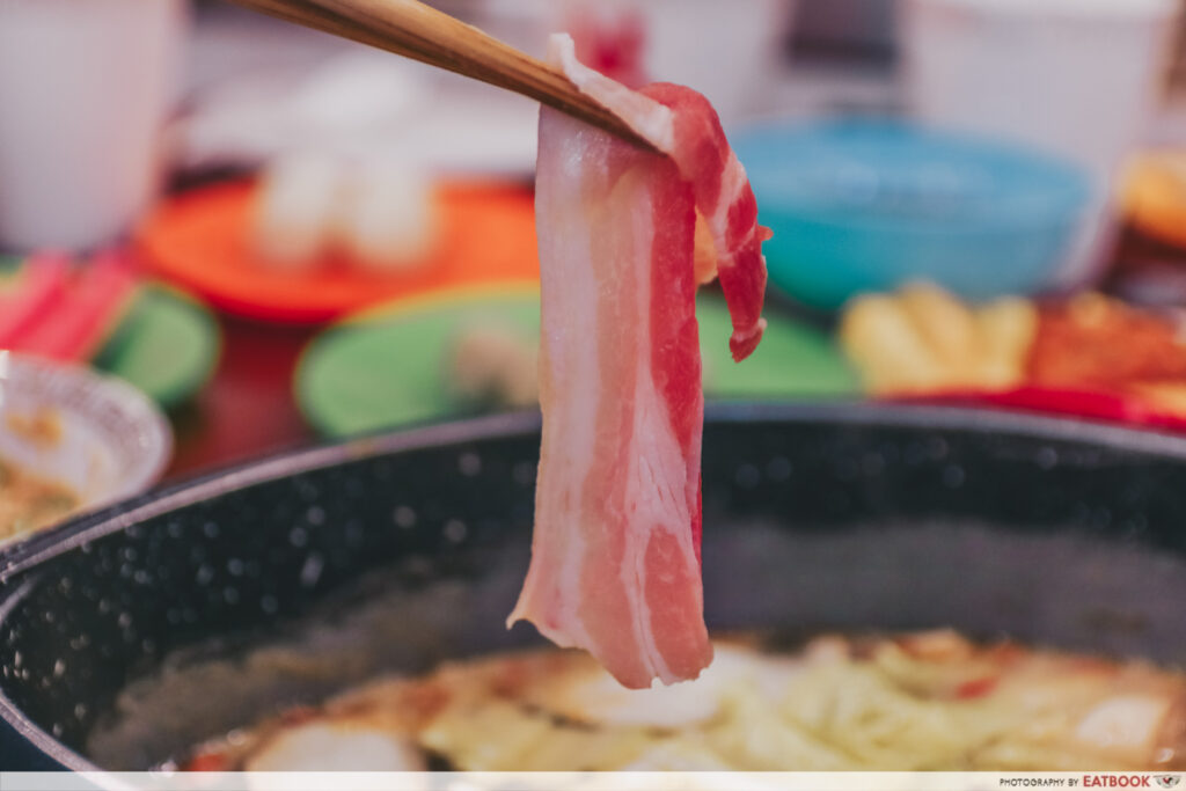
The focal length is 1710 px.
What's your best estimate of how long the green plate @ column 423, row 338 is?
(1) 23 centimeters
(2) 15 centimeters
1

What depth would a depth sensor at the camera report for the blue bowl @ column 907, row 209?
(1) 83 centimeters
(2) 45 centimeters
1

